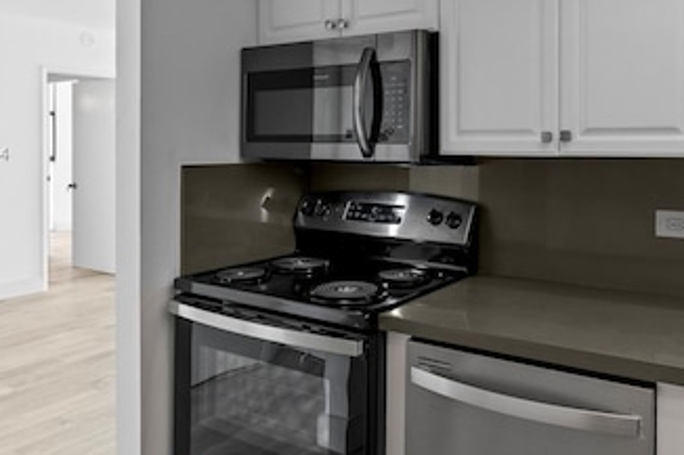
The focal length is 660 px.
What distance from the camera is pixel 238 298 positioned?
2080 mm

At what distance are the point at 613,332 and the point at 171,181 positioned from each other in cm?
147

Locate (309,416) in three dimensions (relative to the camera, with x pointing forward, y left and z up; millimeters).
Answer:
(1973, 83, -533)

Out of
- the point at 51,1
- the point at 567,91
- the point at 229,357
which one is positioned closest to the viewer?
the point at 567,91

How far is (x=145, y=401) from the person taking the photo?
2.29 meters

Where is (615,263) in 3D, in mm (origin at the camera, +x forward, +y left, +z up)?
(2054, -883, -114)

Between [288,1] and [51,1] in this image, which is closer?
[288,1]

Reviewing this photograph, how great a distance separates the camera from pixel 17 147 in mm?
5970

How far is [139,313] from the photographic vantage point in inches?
88.4

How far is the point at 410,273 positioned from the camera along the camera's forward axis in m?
2.30

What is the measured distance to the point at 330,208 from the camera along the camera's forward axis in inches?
103

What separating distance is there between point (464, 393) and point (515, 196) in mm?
830

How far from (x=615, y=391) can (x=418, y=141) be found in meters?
0.92

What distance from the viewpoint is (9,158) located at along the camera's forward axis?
19.4ft

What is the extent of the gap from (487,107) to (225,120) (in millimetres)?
989

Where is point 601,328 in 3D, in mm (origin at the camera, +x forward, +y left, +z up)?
(1652, -664, -255)

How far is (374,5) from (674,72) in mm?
998

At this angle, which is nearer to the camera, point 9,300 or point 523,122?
point 523,122

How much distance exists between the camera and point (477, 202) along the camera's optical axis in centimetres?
230

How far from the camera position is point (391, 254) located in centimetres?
244

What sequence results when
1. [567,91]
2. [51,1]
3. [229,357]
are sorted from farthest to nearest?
[51,1], [229,357], [567,91]

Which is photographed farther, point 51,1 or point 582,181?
point 51,1

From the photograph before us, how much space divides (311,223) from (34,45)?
14.7 ft
